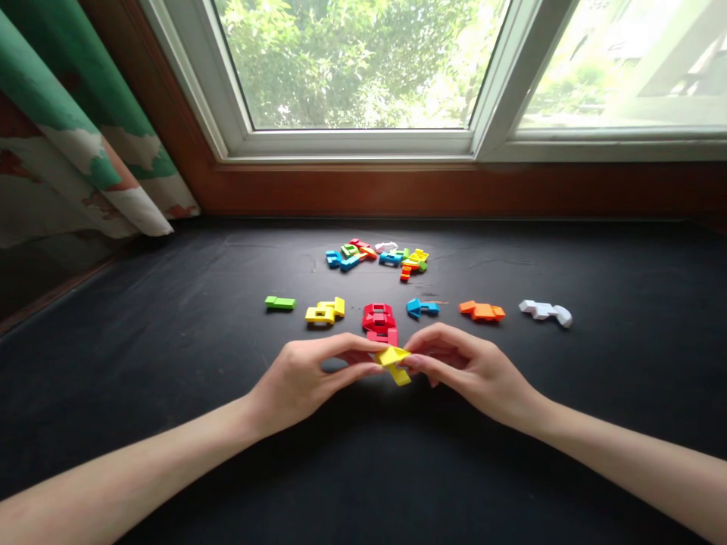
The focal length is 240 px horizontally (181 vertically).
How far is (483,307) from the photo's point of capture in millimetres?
316

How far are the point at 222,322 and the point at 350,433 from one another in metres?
0.221

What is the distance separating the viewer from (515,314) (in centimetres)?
33.1

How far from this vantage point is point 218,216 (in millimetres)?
555

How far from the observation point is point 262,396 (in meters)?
0.177

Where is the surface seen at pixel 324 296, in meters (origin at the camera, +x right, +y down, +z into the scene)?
(-0.058, 0.047, 0.348)

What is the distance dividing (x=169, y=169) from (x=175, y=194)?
0.065m

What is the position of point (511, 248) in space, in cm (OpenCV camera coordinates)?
(29.2, -6.3, 48.2)

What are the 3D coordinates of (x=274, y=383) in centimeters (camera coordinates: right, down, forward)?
(-6.8, 11.3, 17.7)

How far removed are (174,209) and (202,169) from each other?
12.8cm

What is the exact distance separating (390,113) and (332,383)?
4841 mm

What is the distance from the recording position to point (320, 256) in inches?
16.82

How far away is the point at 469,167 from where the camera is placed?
486 mm

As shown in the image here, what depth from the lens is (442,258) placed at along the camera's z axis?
0.439m

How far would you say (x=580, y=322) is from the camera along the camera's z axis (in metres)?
0.323

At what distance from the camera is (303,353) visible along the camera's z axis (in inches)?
7.17

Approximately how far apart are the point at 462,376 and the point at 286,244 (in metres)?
0.395

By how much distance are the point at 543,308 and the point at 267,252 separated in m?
0.447
